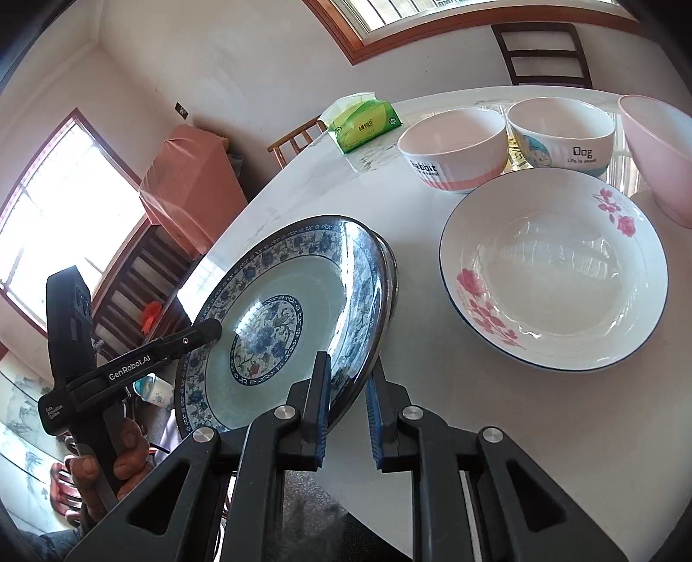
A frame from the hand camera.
**How far is point x=139, y=364 from where the picture was taken? Give it in centimeters. Number only.**
13.6

**How much distance separates the camera from point x=428, y=333? Give it in centimeters. Number only.**
17.5

**What's the depth of point x=185, y=275 in this frame? Give it in centimeters. Number only.**
231.0

**Please determine how far apart point x=139, y=364 and point x=156, y=104 are. Give it in centimeters. Number only.**
321.1

**Next, the distance between point x=164, y=264 and point x=185, y=275. Give it in centimeters. Number only.**
30.2

**Distance of point x=489, y=308 from the lens? Give it in centimeters. Number only.**
15.5

